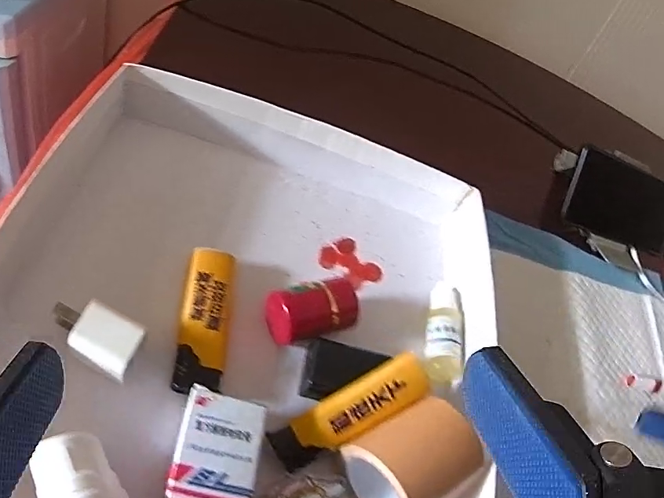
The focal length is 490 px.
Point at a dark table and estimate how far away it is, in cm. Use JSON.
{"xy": [347, 37], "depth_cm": 46.8}
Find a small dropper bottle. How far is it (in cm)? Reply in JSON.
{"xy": [444, 332], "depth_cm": 25.1}
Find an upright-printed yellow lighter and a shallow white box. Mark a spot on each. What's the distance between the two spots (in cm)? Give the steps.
Upright-printed yellow lighter: pixel (206, 311), depth ≈ 22.8 cm
Shallow white box: pixel (470, 209), depth ≈ 29.8 cm
Gap in the image plane ≈ 17.0 cm
Depth gap = 29.8 - 22.8 = 7.0 cm
Total distance = √(gap in the image plane² + depth gap²) = √(17.0² + 7.0²) = 18.4 cm
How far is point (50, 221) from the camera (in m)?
0.24
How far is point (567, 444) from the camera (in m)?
0.07
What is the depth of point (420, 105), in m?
0.42
